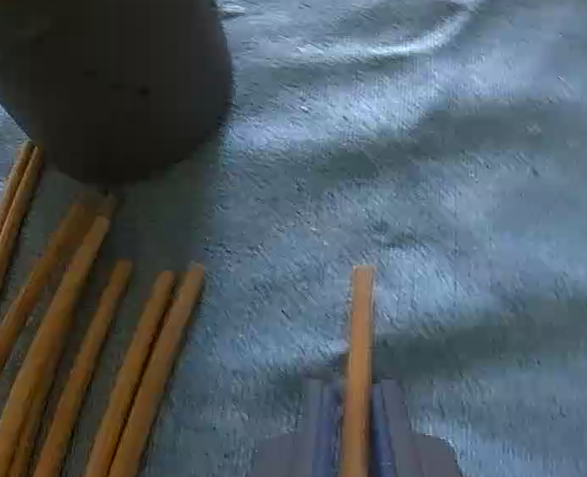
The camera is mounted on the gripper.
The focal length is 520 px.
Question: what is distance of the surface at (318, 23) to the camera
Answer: About 18.5 centimetres

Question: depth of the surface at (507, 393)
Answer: About 12.3 centimetres

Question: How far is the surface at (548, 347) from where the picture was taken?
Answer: About 12.6 centimetres

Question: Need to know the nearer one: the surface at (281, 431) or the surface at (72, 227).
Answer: The surface at (281, 431)

